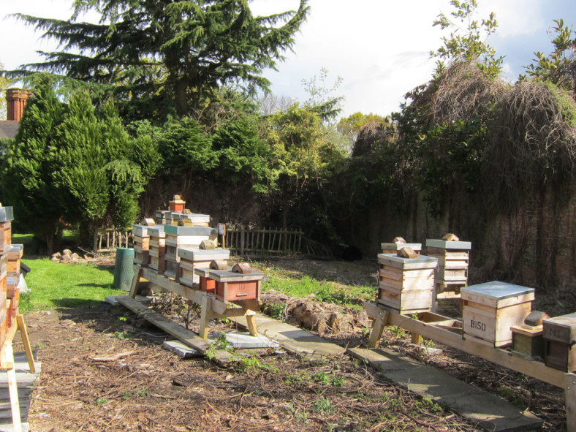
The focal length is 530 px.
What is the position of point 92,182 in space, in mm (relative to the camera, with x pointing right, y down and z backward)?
(-5396, -931, -14587)

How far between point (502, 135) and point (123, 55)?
529 inches

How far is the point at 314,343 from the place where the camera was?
7075 millimetres

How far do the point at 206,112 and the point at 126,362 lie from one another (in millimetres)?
13886

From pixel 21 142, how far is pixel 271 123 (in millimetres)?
7946

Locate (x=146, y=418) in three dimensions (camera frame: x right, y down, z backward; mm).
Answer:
(-1248, 1782, -4753)

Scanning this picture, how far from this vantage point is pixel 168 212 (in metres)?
10.1

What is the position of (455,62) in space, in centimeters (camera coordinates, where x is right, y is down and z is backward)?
(436, -399, -1373)

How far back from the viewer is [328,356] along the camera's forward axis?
654cm

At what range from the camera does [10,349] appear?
175 inches

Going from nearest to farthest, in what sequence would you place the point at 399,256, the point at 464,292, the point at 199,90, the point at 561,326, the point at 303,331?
1. the point at 561,326
2. the point at 464,292
3. the point at 399,256
4. the point at 303,331
5. the point at 199,90

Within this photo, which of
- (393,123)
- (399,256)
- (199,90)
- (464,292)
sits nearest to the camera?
(464,292)

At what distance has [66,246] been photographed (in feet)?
55.2

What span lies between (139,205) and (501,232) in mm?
10531

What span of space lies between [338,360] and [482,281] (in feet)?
22.8

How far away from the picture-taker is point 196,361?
6379 millimetres

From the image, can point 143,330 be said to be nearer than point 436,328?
No

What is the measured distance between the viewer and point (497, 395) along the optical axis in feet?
18.1

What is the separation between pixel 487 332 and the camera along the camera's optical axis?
512 centimetres

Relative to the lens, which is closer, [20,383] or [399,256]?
[20,383]

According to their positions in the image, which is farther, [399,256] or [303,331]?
[303,331]

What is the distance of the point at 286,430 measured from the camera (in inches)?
180

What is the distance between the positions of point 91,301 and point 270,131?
9.57 metres
